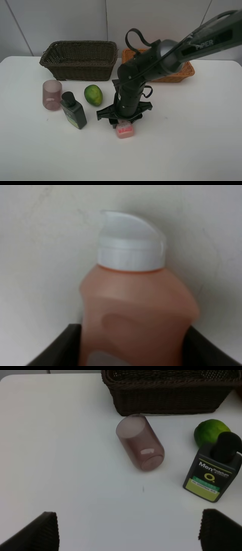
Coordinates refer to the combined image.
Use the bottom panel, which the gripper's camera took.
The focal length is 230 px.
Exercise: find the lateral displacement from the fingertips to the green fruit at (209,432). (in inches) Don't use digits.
right six inches
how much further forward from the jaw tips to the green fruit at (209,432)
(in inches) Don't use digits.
thirteen inches
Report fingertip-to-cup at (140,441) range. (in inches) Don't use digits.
twelve inches
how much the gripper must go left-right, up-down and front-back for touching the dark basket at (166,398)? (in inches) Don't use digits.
right four inches; up zero inches; forward sixteen inches
